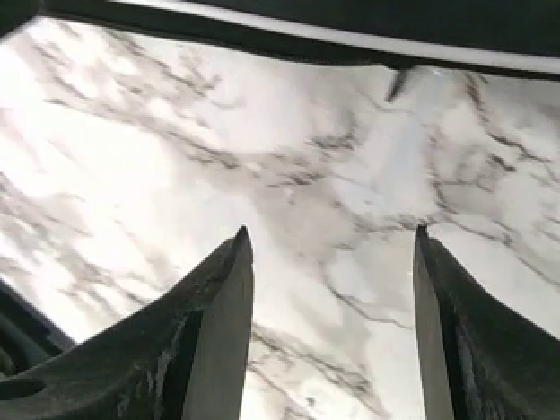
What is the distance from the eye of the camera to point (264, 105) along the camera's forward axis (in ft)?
0.748

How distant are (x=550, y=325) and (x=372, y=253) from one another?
0.060m

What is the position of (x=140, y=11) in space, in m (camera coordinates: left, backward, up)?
(0.044, -0.226, 0.063)

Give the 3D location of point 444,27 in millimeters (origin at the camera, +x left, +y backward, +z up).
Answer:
(-35, -146, 39)

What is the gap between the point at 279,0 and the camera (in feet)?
0.574

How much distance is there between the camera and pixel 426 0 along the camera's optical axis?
0.147 metres

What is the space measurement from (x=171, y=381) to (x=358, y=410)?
7.83 inches

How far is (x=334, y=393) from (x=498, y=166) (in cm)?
12.8

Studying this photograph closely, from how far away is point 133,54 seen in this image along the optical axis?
0.255 metres

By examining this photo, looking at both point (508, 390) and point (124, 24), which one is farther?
point (124, 24)

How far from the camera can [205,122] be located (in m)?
0.249

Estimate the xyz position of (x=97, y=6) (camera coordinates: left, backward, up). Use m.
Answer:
(0.059, -0.232, 0.066)

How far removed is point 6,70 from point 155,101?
0.089 meters

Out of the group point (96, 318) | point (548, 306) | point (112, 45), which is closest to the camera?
point (548, 306)

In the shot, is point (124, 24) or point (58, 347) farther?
point (58, 347)

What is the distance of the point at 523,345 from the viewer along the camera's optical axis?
0.284 ft

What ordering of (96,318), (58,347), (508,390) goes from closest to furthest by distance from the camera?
(508,390)
(96,318)
(58,347)

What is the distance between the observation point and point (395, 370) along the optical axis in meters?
0.249

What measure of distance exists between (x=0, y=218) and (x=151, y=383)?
318 mm

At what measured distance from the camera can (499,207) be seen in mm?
193

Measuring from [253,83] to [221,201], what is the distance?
2.14 inches

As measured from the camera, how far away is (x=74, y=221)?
1.088ft
